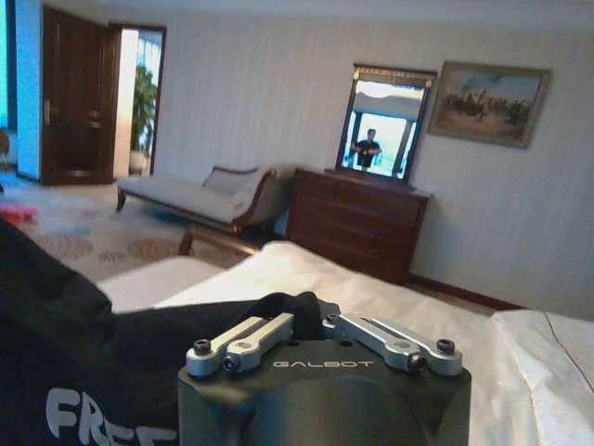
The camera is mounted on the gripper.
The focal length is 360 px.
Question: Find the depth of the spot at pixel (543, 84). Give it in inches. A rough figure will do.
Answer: Approximately 111 inches.

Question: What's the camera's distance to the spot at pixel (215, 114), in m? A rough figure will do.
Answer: Approximately 4.07 metres.

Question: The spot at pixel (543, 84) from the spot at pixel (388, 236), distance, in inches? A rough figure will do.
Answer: Approximately 66 inches.

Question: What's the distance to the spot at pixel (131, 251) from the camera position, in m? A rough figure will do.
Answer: Approximately 2.98 metres.

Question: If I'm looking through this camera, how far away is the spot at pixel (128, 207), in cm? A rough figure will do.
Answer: Approximately 412 centimetres.

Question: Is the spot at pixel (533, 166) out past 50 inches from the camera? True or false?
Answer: True.

